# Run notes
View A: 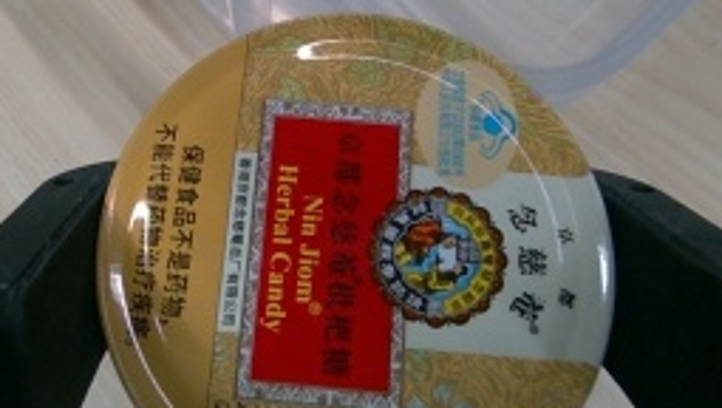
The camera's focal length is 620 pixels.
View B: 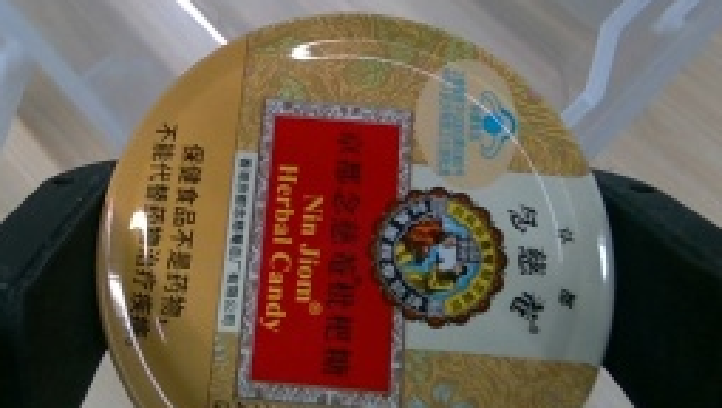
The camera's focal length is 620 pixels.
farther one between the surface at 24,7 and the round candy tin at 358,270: the surface at 24,7
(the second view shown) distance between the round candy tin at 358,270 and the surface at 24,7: 25.5 cm
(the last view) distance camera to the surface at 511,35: 29.3 cm
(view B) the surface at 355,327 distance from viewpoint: 7.0 cm
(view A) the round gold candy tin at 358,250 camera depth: 7.1 cm
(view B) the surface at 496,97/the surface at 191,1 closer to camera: the surface at 496,97
